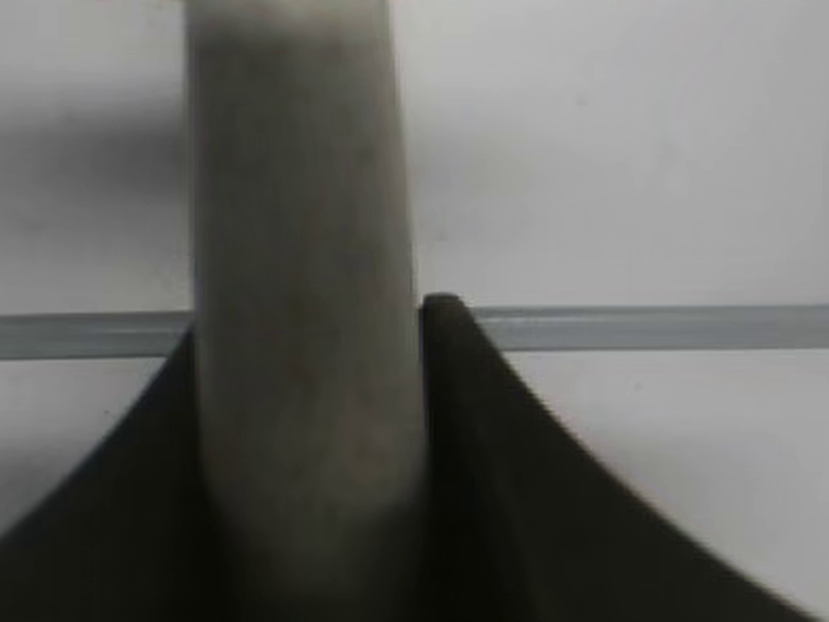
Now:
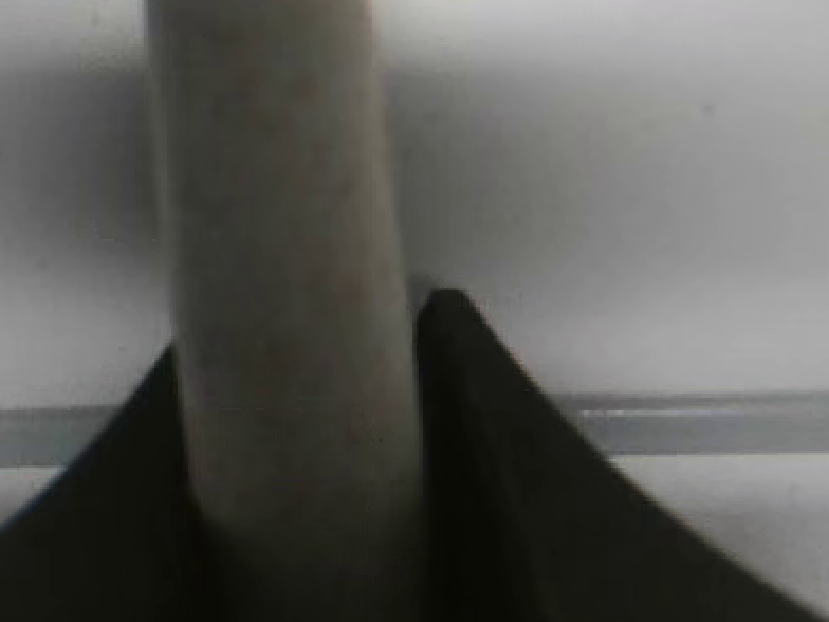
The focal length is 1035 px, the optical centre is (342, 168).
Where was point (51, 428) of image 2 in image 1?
[96, 331]
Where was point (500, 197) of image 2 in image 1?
[437, 160]
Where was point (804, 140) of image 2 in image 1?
[645, 125]
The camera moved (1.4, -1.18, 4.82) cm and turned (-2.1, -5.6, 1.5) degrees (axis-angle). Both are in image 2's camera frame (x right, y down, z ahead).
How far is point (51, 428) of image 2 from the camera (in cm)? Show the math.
Match in image 1: (96, 331)
Lens distortion: small
With the camera's turn undone = (96, 331) rotated by (2.1, 5.6, -1.5) degrees = (205, 295)
Disparity in x = 205 - 51 = 154 px
Pixels from centre = 205 - 342 = -137 px
Depth = (focal length * move right - pixels from centre * move ahead) / disparity = (1035 * 1.4 - (-137) * 4.82) / 154 = (1449 - (-660.34)) / 154 = 2109.34 / 154 = 13.7 cm
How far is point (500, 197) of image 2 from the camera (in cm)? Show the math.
Match in image 1: (437, 160)
Lens distortion: small
With the camera's turn undone = (437, 160) rotated by (2.1, 5.6, -1.5) degrees = (540, 118)
Disparity in y = 118 - 197 = -79 px
Pixels from centre = 118 - 168 = -50 px
Depth = (focal length * move down - pixels from centre * move ahead) / disparity = (1035 * (-1.18) - (-50) * 4.82) / (-79) = (-1221.3 - (-241)) / (-79) = -980.3 / (-79) = 12.4 cm
